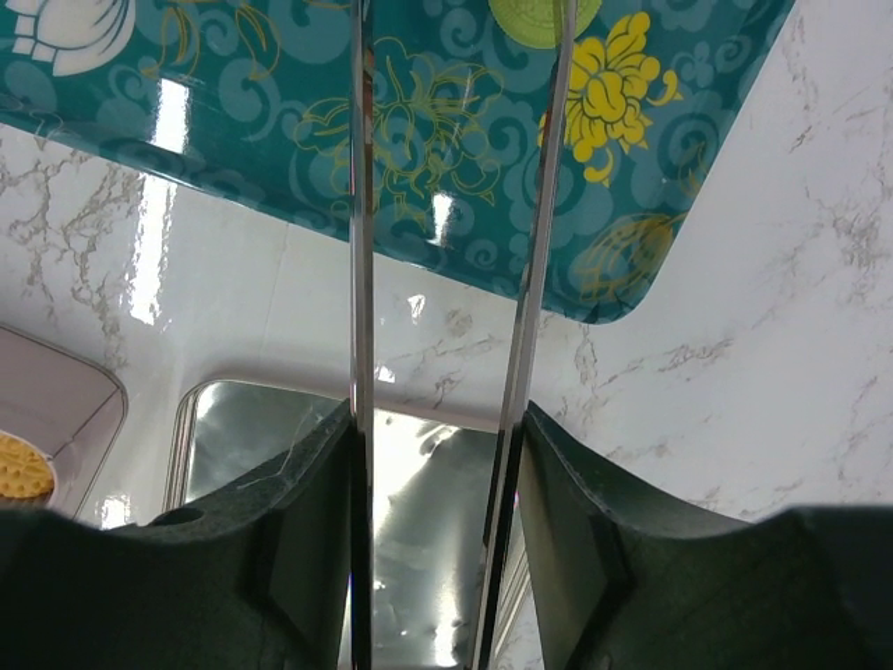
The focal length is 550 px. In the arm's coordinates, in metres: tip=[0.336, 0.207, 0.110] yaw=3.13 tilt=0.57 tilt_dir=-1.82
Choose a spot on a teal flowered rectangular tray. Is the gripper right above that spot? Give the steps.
Teal flowered rectangular tray: at (218, 97)
Where the gripper would land: (405, 315)
Gap right in the picture ≈ -0.067 m
Gap up in the picture ≈ 0.089 m
Picture right, in the arm's axes = (cos(yaw), sin(yaw)) = (cos(3.13), sin(3.13)) = (-1.000, 0.012)
Picture up, in the arm's axes = (-sin(yaw), cos(yaw)) = (-0.012, -1.000)
Move = gap right · picture right + gap up · picture up = -0.067 · (-1.000, 0.012) + 0.089 · (-0.012, -1.000) = (0.066, -0.090) m
Goal = tip + move = (0.336, 0.207) + (0.066, -0.090) = (0.402, 0.117) m
Distance to move = √(0.066² + (-0.090)²) = 0.112 m
Lined up (within 0.02 m)? 0.112 ≥ 0.02, so no
